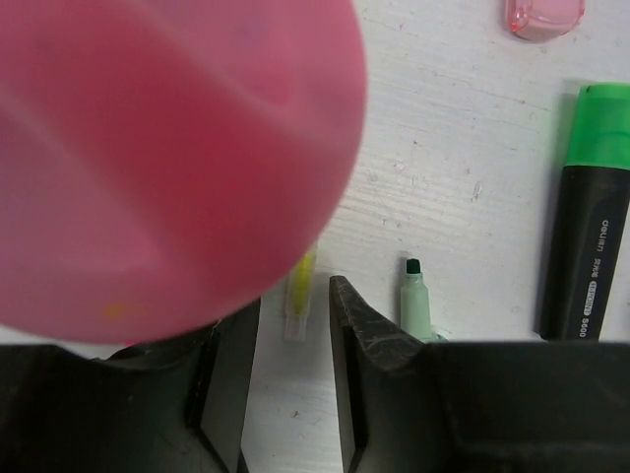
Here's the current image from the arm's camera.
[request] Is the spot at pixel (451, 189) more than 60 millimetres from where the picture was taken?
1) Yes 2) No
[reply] 1) Yes
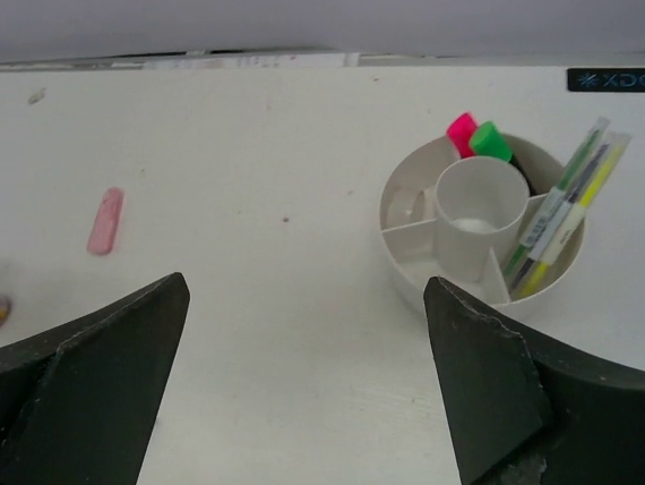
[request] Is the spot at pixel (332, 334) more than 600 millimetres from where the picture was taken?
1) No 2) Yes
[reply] 1) No
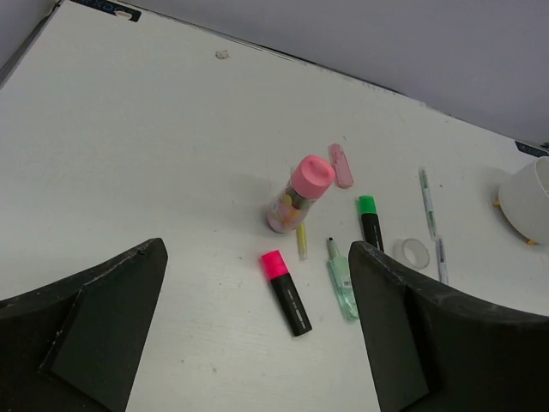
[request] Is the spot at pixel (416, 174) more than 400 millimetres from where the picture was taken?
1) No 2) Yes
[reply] 2) Yes
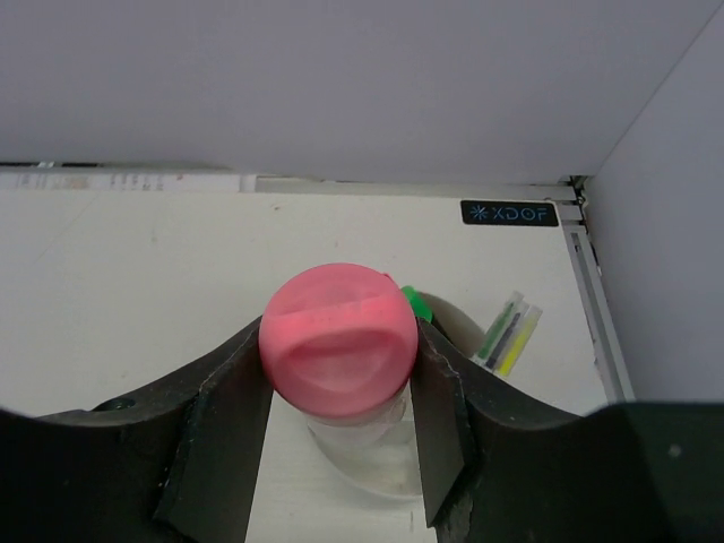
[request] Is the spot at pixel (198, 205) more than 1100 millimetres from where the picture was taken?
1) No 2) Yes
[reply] 1) No
